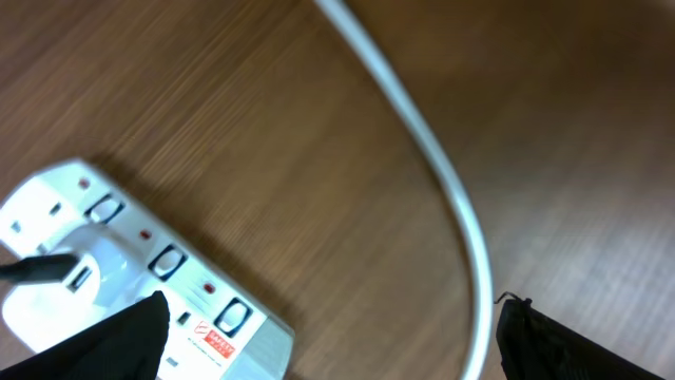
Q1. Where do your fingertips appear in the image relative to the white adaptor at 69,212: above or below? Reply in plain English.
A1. The fingertips appear below the white adaptor at 69,212 in the image.

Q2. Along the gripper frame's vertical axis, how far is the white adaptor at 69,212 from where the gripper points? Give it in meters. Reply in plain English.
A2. The up/down offset of the white adaptor at 69,212 from the tool axis, in the gripper's frame, is 0.030 meters down.

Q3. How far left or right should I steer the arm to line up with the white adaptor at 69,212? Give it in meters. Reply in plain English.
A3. Relative to the jaws, the side-to-side position of the white adaptor at 69,212 is 0.166 meters left.

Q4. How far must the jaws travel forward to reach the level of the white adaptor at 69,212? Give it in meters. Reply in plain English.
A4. The approach-axis offset between the TCP and the white adaptor at 69,212 is 0.113 meters.

